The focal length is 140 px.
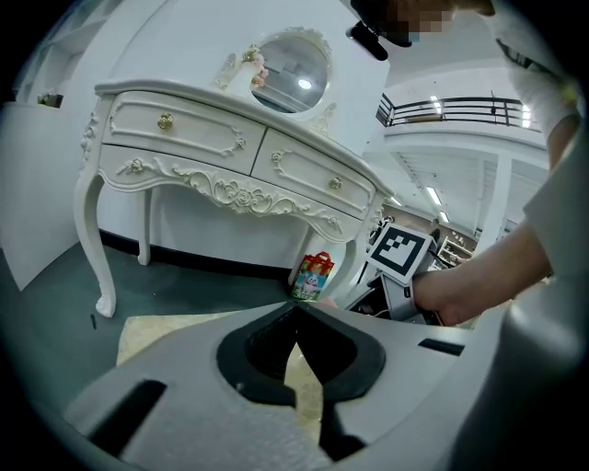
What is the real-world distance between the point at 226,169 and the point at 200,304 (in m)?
0.634

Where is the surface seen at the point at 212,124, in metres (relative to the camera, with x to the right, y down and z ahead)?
(-0.167, -0.219, 0.213)

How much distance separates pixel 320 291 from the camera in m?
0.809

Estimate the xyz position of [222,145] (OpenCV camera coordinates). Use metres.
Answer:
(-0.151, -0.182, 0.242)

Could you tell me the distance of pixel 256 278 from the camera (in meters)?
0.890

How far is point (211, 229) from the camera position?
68.8 cm

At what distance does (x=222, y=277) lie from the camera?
0.769m

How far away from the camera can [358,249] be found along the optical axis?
0.496m

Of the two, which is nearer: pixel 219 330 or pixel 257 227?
pixel 219 330

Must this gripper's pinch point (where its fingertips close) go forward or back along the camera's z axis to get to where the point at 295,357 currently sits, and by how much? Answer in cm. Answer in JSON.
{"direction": "forward", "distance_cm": 3.5}

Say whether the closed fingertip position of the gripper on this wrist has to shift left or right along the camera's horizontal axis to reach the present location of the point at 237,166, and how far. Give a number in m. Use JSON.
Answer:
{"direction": "left", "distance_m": 0.132}

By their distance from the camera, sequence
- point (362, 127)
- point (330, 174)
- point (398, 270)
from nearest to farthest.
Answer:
1. point (398, 270)
2. point (330, 174)
3. point (362, 127)

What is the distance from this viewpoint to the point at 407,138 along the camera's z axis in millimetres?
1915

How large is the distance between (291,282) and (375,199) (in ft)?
2.435

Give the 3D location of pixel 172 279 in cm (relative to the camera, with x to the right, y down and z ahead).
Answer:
(-65.0, 24.7, 57.8)

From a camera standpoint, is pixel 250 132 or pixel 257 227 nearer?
pixel 250 132

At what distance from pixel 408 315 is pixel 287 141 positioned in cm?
37.5

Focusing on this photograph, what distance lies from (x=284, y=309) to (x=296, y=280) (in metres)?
0.751

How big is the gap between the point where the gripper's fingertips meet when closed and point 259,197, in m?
0.261

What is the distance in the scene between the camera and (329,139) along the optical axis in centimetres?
29.6

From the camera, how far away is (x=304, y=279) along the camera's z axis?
2.621ft

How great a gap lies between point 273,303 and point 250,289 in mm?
161

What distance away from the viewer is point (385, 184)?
0.401 meters

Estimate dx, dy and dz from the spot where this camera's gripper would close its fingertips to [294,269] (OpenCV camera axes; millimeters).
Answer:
(-6, 189, 778)

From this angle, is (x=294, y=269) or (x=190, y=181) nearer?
(x=190, y=181)

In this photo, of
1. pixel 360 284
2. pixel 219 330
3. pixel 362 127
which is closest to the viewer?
pixel 219 330

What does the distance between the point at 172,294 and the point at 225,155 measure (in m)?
0.688
